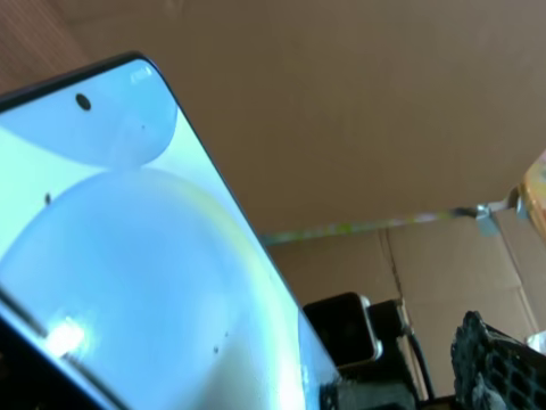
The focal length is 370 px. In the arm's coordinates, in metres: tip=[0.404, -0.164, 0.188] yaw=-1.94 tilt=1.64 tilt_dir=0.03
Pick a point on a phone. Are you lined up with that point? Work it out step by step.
Phone: at (96, 260)
Spot straight below the gripper: (253, 341)
Gap right in the picture ~ -0.032 m
Gap up in the picture ~ -0.036 m (measured in the arm's xy plane; from this camera angle, the point appears above the landing spot)
Picture right, in the arm's axes = (cos(yaw), sin(yaw)) = (cos(-1.94), sin(-1.94)) = (-0.361, -0.933)
Picture up, in the arm's axes = (-sin(yaw), cos(yaw)) = (0.933, -0.361)
Move = gap right * picture right + gap up * picture up = -0.032 * (-0.361, -0.933) + (-0.036) * (0.933, -0.361) = (-0.022, 0.043) m
New position = tip + move = (0.404, -0.164) + (-0.022, 0.043) = (0.382, -0.121) m
Length of the move = sqrt((-0.022)**2 + 0.043**2) = 0.048 m
Lined up (within 0.02 m)? 0.048 >= 0.02, so no
